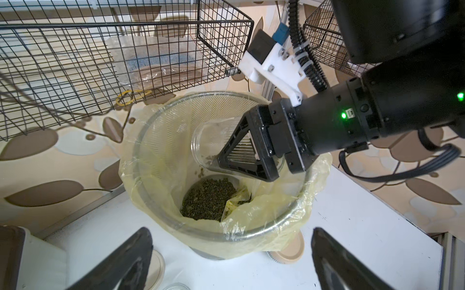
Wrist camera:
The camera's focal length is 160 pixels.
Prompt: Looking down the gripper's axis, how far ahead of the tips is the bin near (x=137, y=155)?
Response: 12.6 centimeters

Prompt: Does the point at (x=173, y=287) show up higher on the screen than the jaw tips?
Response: no

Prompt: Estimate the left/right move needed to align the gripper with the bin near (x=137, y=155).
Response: left by 12.7 centimeters

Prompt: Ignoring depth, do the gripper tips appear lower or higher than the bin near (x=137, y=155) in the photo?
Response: lower

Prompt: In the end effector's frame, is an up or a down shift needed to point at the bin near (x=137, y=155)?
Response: down

